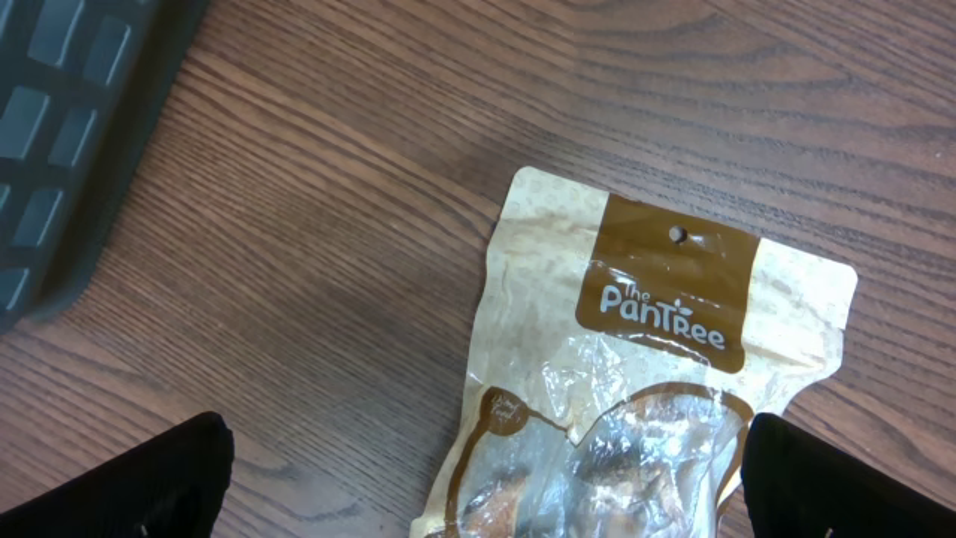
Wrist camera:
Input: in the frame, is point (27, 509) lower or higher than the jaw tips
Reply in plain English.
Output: In the frame, point (27, 509) appears lower than the jaw tips.
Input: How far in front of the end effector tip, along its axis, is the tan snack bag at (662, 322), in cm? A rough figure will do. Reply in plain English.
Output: The approach depth from the fingertips to the tan snack bag at (662, 322) is about 10 cm.
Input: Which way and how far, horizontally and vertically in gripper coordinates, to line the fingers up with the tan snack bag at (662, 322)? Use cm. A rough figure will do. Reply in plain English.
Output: To line the gripper up with the tan snack bag at (662, 322) in its own frame, it should move 8 cm to the right and 3 cm down.
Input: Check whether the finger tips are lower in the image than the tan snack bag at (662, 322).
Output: Yes.
